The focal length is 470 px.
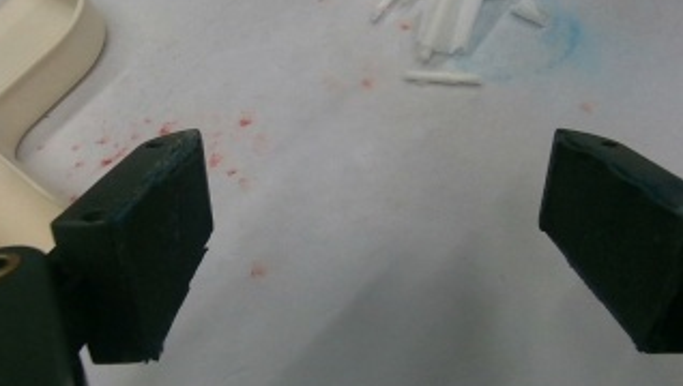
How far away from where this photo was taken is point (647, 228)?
72 millimetres

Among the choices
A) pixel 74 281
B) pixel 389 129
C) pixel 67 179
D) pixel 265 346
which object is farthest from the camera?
pixel 67 179

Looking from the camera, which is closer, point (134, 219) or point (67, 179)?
point (134, 219)

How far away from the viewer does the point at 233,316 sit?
0.13m

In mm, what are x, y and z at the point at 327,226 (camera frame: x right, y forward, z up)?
(-4, 137, -10)

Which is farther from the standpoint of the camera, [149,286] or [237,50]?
[237,50]

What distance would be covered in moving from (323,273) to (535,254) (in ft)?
0.19

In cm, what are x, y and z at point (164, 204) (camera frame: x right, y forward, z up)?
(-3.1, 8.2, -0.2)

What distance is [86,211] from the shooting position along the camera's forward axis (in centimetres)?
7.1

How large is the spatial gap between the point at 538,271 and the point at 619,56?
7.8 centimetres

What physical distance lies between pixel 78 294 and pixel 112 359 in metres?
0.01

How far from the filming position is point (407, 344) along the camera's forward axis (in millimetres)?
116

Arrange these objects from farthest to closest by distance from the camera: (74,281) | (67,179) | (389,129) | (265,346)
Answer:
1. (67,179)
2. (389,129)
3. (265,346)
4. (74,281)

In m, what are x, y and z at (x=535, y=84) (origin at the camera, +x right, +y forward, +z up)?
(0.061, 0.145, 0.034)

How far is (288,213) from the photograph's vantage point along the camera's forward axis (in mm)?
143

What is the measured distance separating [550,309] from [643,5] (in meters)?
0.11

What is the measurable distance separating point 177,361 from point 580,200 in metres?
0.11

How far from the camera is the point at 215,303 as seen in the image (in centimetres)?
13.3

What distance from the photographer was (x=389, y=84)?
6.24 inches

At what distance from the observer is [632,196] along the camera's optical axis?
0.07 m

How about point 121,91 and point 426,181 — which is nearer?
point 426,181

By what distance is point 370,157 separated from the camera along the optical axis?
0.15 m
